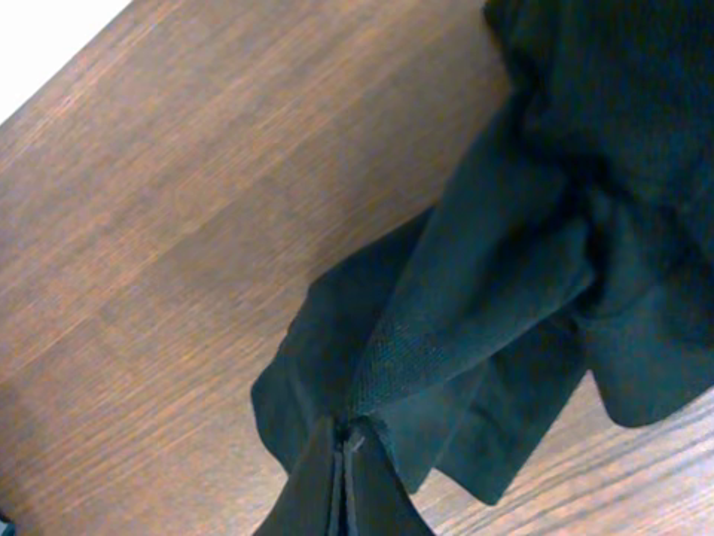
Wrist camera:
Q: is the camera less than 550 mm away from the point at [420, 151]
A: Yes.
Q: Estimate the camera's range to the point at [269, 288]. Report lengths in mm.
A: 299 mm, roughly.
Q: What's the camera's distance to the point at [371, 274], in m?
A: Close to 0.27 m.
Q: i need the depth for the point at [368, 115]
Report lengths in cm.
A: Around 28 cm.
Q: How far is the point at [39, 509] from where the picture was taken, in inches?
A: About 13 in from the camera.
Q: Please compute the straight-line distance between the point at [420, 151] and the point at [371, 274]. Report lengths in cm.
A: It comes to 8 cm.
